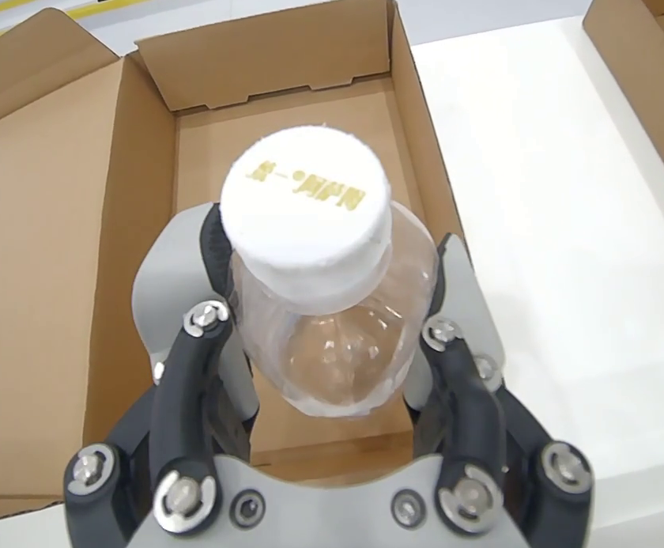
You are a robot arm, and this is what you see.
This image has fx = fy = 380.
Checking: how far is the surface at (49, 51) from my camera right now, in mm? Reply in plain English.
I'd estimate 275 mm.
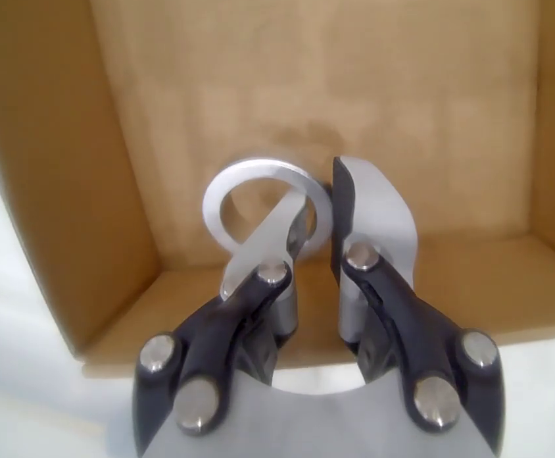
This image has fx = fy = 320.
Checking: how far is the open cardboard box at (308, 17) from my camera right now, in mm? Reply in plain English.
I'd estimate 128 mm.
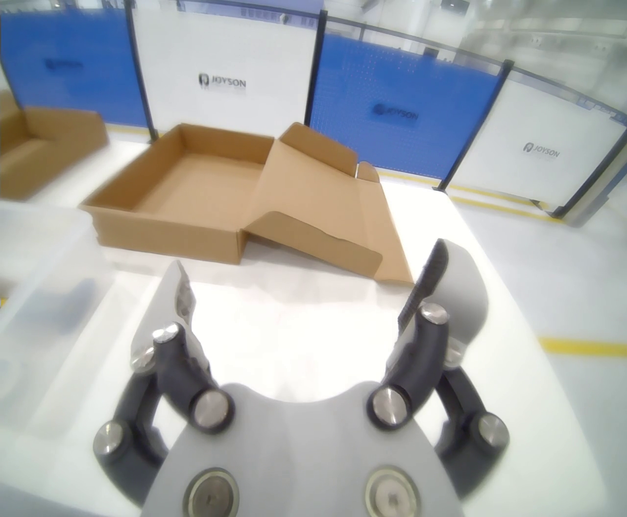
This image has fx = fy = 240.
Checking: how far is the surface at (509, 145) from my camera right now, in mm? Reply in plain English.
I'd estimate 2163 mm.
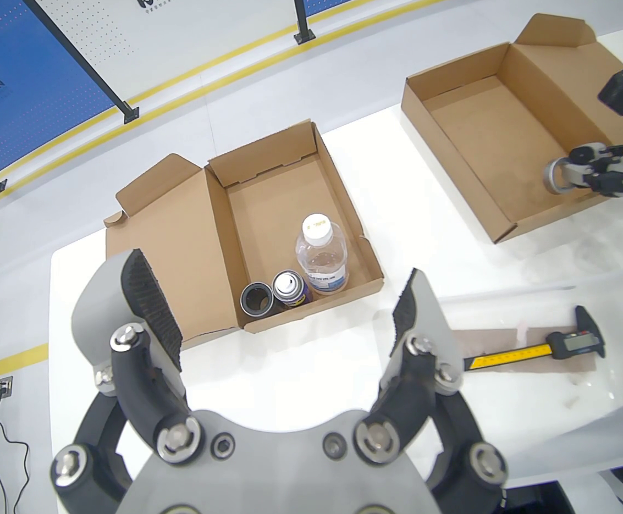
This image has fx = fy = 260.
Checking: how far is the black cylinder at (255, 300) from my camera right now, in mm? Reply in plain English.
I'd estimate 380 mm.
